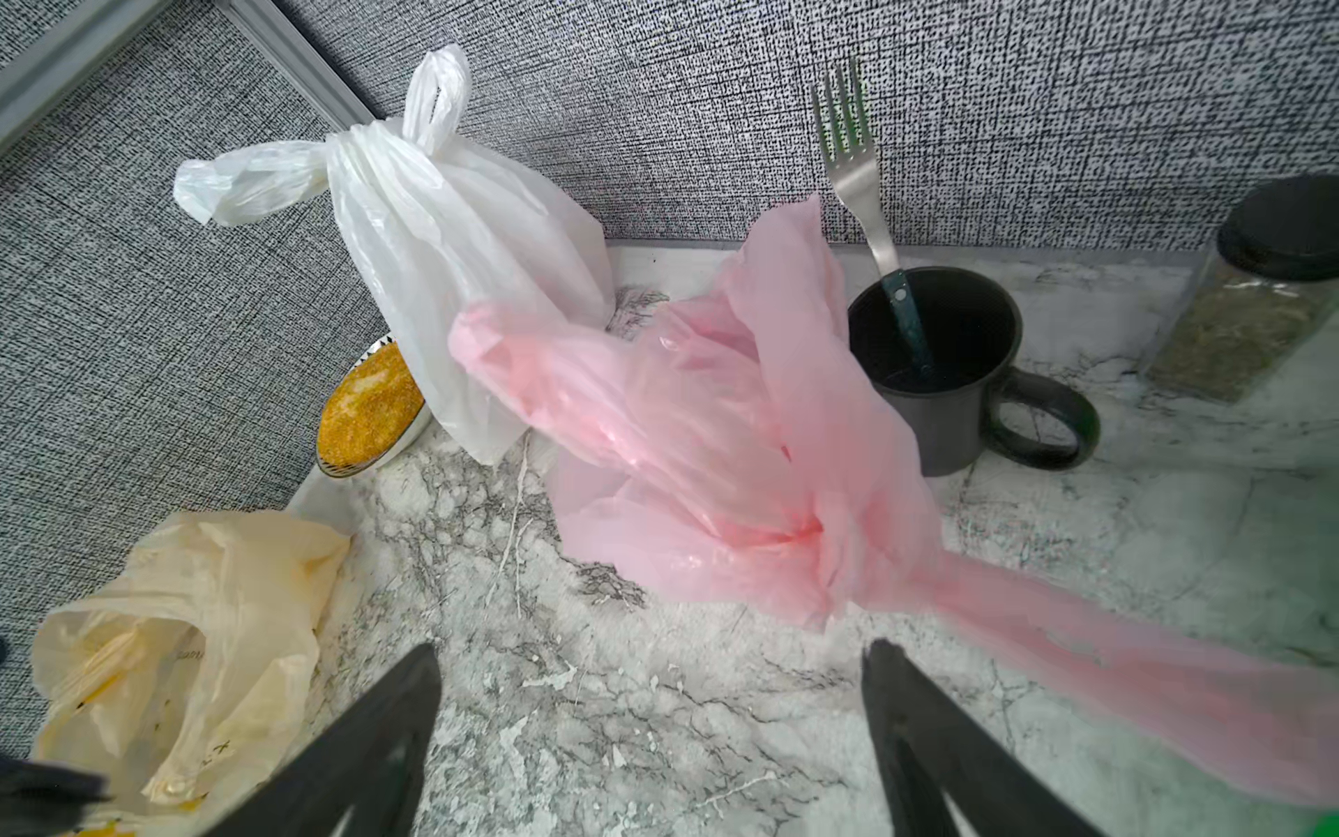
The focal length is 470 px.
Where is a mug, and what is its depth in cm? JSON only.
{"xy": [946, 402], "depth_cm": 23.2}
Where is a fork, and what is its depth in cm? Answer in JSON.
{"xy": [848, 149], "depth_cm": 24.8}
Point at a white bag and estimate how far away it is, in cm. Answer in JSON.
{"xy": [457, 228], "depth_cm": 38.1}
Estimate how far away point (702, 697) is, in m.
0.30
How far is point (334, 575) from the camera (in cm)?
52.4
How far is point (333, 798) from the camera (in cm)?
6.6
